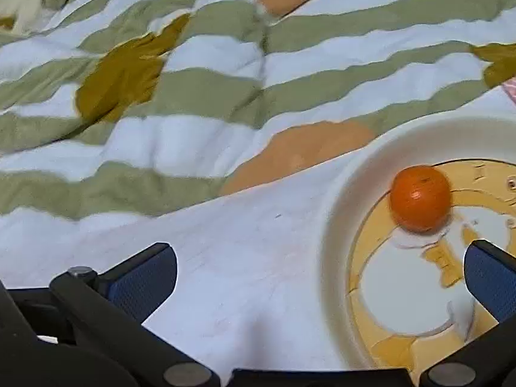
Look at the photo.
Edge to edge, the mandarin spans 3.5 centimetres.
Measured from the camera, the plate is 24.1 centimetres away.
